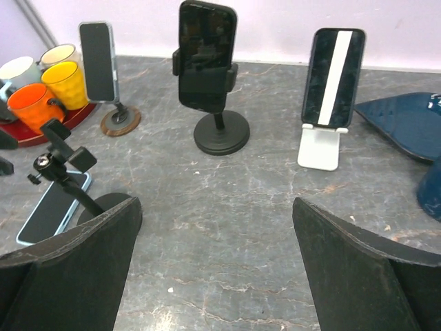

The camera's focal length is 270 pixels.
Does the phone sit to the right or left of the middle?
Right

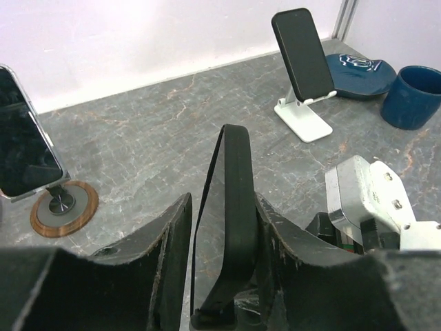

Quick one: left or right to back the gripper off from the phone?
Left

